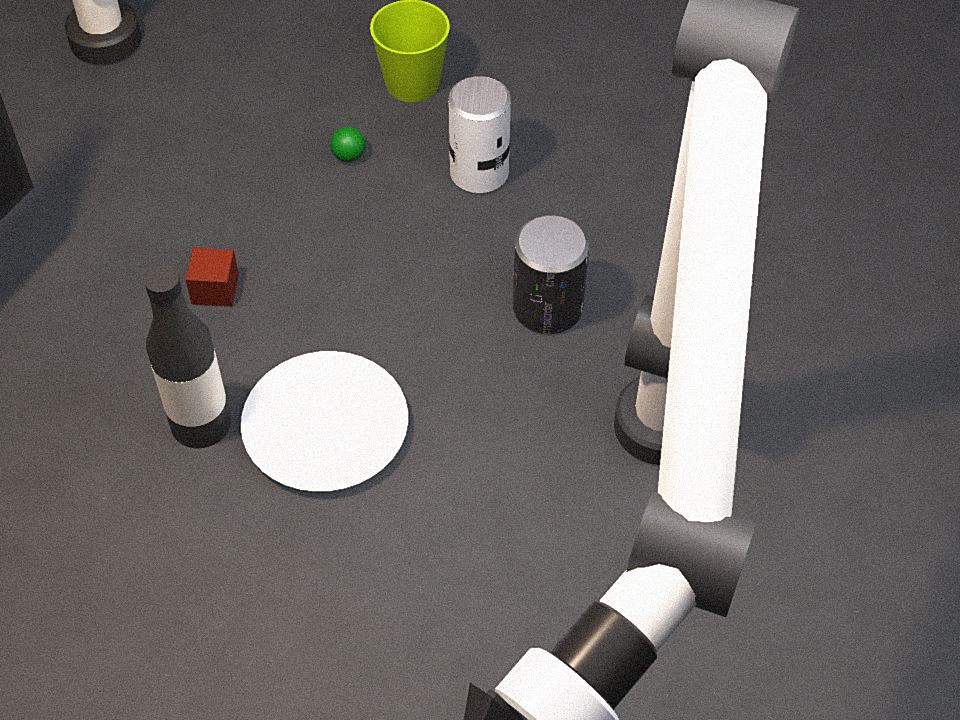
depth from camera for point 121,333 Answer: I'd estimate 1.56 m.
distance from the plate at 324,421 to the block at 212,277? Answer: Around 0.20 m.
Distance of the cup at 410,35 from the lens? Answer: 1.75 m from the camera.
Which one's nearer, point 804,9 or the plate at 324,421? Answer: The plate at 324,421 is in front.
